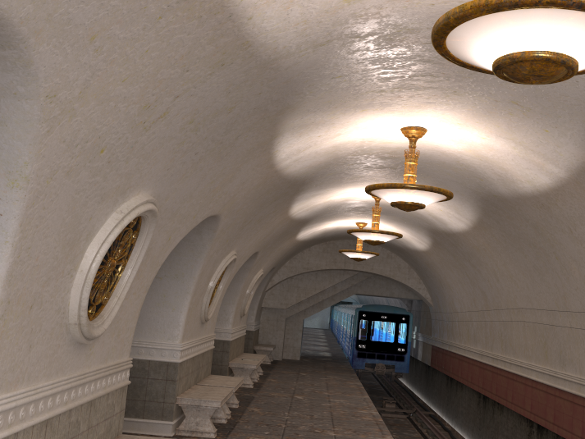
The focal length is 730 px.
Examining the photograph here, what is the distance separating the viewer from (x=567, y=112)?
6359 mm

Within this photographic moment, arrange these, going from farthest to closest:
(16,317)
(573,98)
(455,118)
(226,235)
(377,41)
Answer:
(226,235) → (455,118) → (573,98) → (377,41) → (16,317)

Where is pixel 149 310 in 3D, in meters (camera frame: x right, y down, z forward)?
(-1.93, 1.24, 9.99)

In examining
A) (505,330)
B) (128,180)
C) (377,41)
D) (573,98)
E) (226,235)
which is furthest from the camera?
(505,330)

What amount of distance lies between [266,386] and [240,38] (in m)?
12.9

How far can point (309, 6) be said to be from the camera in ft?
14.8

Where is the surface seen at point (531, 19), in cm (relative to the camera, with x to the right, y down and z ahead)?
(103, -87, 310)

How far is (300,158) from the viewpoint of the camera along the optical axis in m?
8.88

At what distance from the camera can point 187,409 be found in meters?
9.97

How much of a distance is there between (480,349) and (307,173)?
26.8 ft

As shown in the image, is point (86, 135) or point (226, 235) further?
point (226, 235)

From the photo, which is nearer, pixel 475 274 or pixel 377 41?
pixel 377 41

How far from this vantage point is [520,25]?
10.3 feet

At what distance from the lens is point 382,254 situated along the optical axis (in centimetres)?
2252

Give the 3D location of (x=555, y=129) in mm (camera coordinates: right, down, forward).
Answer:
(2518, -864, 6836)

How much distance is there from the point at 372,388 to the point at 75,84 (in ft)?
85.8

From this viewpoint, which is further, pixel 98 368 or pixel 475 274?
pixel 475 274

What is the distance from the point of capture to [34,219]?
4076 millimetres

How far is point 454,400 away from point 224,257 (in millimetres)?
10445

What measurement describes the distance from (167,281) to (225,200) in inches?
82.2

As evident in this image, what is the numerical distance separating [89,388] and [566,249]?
6315mm

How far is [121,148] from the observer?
4.63m

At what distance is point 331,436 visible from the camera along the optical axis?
10749mm
